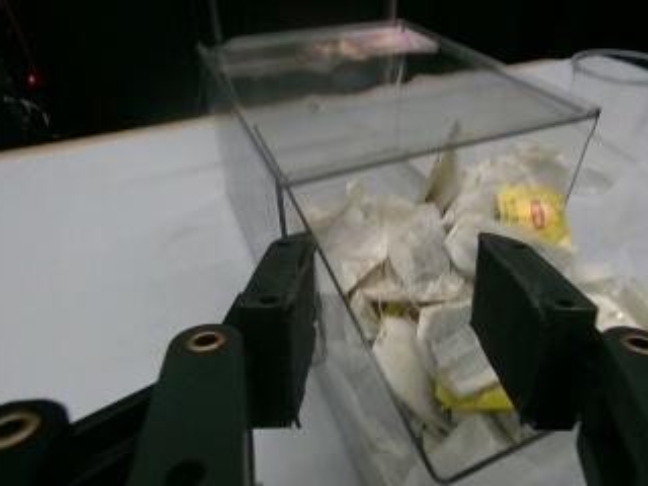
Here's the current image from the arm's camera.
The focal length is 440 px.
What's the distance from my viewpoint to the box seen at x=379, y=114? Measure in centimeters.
~37.2 centimeters
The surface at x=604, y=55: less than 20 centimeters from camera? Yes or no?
no
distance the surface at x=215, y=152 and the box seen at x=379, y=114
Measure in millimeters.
~155 millimeters
